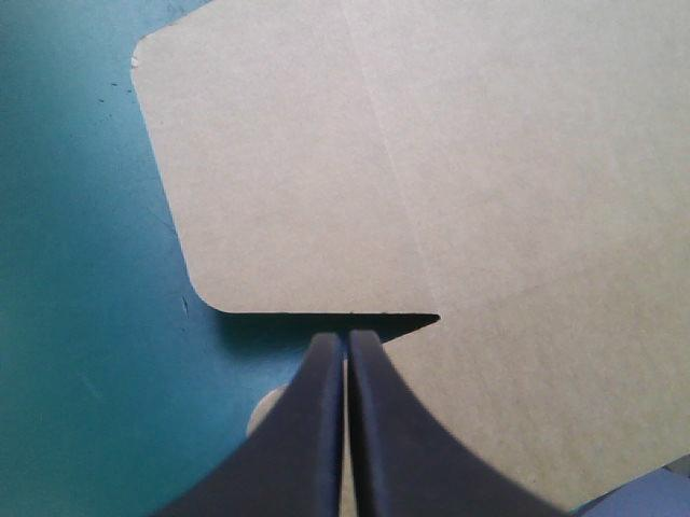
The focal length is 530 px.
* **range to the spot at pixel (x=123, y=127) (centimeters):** 30.4
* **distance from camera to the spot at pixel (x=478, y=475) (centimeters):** 6.6
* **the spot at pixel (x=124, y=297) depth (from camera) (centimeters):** 26.3
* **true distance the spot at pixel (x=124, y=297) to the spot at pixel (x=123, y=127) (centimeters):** 10.2
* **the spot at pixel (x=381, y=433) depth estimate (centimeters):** 7.7
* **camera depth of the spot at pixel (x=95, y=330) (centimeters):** 25.5
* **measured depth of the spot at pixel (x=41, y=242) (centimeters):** 27.2
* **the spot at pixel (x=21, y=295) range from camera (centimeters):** 26.0
